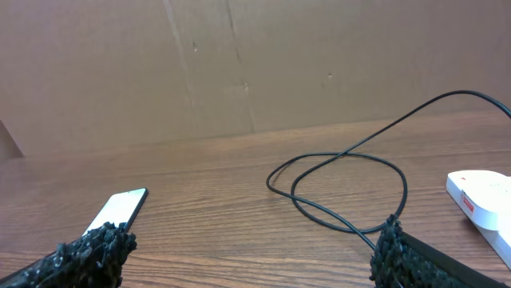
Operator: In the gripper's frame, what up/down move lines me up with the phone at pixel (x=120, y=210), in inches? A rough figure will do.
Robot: 9 down
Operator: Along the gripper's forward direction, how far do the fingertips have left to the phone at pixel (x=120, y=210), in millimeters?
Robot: 286
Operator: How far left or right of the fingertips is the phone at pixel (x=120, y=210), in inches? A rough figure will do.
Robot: 9 left
